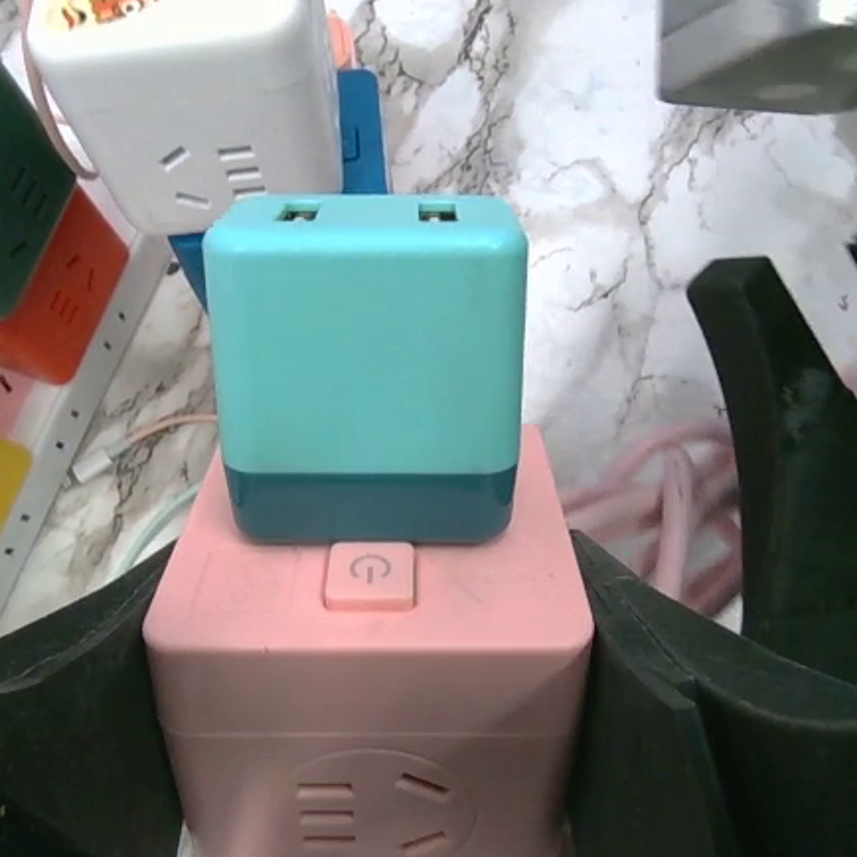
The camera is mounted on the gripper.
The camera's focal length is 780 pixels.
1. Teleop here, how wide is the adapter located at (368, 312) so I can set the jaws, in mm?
38mm
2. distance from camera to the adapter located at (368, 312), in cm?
9.2cm
